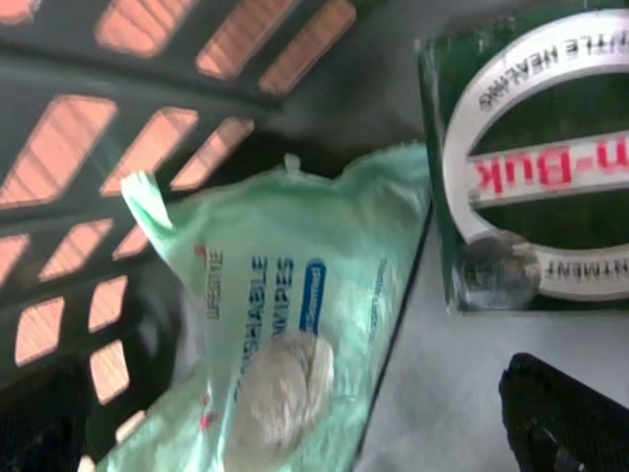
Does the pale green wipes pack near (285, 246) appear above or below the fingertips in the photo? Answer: above
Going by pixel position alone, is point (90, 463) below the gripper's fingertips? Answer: yes
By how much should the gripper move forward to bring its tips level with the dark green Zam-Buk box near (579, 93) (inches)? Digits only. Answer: 0.7
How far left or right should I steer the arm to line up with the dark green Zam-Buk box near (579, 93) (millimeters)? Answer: right by 56
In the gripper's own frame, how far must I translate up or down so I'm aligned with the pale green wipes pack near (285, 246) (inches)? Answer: up by 0.9
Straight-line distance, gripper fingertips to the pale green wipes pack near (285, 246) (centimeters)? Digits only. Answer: 2.8
